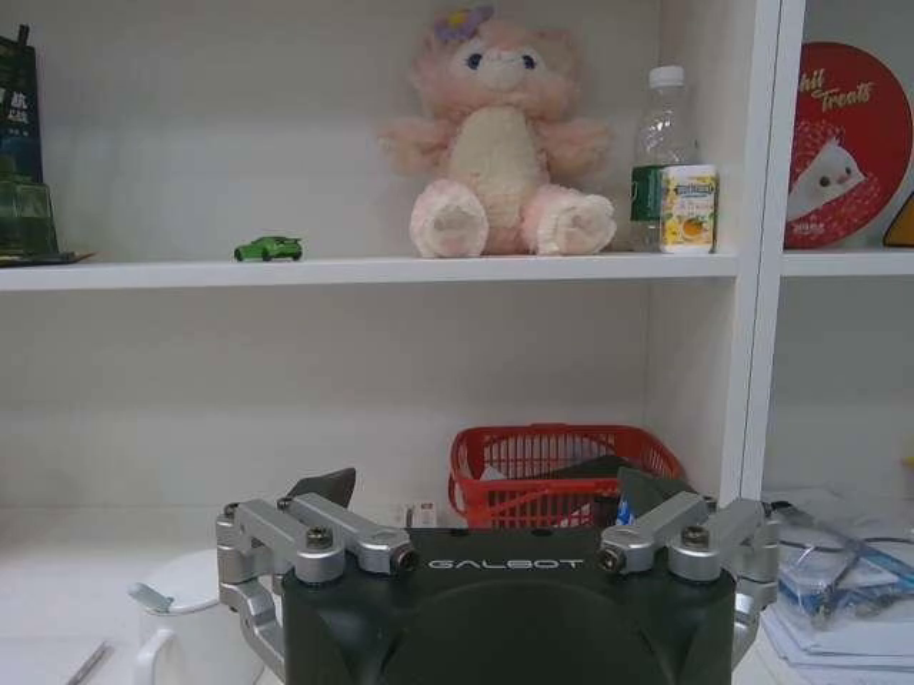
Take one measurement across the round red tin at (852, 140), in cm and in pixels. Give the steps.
Real span ≈ 19.6 cm
Edge pixels: (844, 239), (861, 50)
Span in pixels = √((861 − 844)² + (239 − 50)²) = 190 px
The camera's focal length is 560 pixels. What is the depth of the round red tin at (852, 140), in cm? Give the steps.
Distance from the camera = focal length × real span ÷ span in pixels = 560 × 19.6 ÷ 190 = 57.8 cm
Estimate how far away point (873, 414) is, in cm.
74.5
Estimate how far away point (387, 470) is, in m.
0.773
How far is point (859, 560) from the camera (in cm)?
56.6
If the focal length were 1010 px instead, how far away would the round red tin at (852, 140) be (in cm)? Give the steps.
Distance from the camera = focal length × real span ÷ span in pixels = 1010 × 19.6 ÷ 190 = 104.2 cm
